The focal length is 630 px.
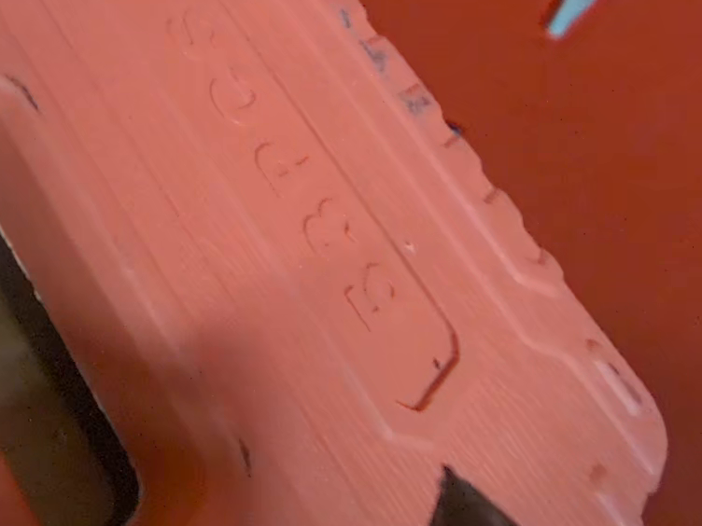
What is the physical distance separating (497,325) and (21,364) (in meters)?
0.140

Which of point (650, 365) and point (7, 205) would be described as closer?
point (7, 205)

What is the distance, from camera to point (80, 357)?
0.442ft

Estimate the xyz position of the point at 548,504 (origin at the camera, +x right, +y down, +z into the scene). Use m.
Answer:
(0.046, 0.056, 0.201)

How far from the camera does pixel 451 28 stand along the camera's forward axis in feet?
1.095

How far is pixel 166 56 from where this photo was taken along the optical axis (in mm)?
164

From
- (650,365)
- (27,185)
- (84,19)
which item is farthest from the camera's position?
(650,365)

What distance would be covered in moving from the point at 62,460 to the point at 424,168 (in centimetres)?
14.1

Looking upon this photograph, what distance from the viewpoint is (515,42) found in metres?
0.319

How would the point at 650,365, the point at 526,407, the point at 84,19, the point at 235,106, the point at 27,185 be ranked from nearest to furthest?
1. the point at 27,185
2. the point at 84,19
3. the point at 235,106
4. the point at 526,407
5. the point at 650,365

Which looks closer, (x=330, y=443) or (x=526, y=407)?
(x=330, y=443)

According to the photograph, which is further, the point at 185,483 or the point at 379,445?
the point at 379,445

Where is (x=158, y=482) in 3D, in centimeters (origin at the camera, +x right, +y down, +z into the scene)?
(-4.0, 4.3, 13.2)

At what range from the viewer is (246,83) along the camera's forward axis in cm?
18.2

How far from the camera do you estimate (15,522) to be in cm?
11.1

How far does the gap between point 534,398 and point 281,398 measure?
0.090m

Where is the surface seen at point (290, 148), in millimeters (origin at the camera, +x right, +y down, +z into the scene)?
(-17, -31, 184)

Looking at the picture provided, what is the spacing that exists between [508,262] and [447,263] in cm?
2.8

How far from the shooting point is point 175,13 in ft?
0.564

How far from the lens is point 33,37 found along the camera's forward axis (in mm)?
137

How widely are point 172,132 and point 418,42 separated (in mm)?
217

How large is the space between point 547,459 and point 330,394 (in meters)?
0.073

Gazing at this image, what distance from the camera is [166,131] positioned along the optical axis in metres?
0.155
